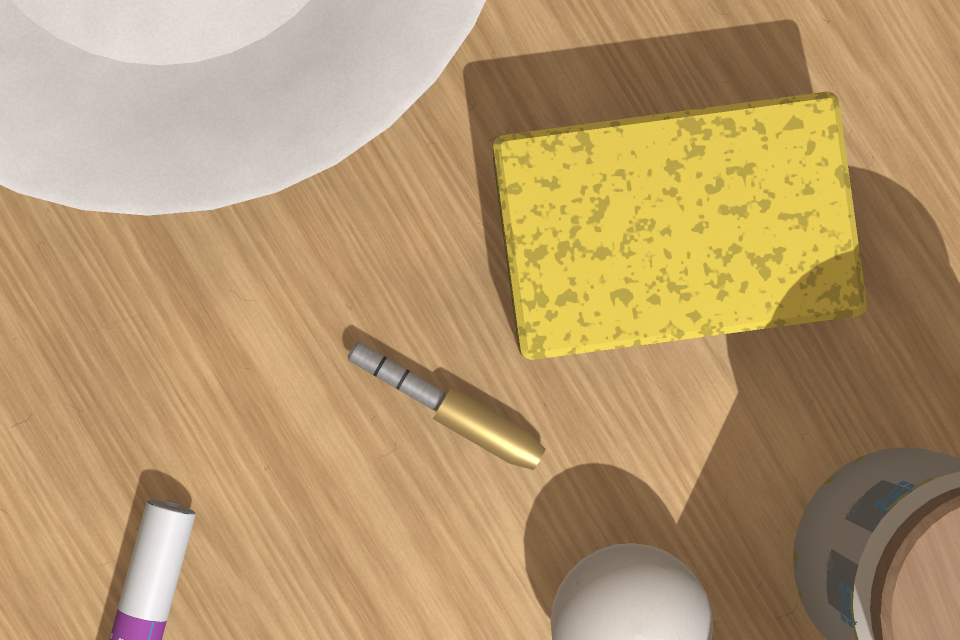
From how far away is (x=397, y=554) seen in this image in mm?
510

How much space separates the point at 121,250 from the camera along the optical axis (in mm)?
511

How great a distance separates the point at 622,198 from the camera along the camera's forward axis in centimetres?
47.9

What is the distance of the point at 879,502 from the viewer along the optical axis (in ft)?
1.431

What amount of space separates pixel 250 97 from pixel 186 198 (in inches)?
1.44

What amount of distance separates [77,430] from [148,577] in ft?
0.160

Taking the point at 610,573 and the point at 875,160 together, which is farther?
the point at 875,160

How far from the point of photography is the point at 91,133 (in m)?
0.497

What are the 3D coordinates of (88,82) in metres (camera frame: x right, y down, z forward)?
(-0.112, -0.068, 0.504)

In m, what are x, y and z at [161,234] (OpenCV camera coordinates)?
(-0.092, -0.025, 0.511)

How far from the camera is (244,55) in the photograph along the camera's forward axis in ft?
1.660

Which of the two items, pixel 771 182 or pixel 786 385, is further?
pixel 786 385

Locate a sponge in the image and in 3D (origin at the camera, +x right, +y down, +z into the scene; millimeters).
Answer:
(679,225), at (54, -26, 479)

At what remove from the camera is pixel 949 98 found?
20.11 inches

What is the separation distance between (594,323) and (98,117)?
15.2cm

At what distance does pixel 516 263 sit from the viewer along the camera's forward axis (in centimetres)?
47.9

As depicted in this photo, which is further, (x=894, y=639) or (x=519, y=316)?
(x=519, y=316)
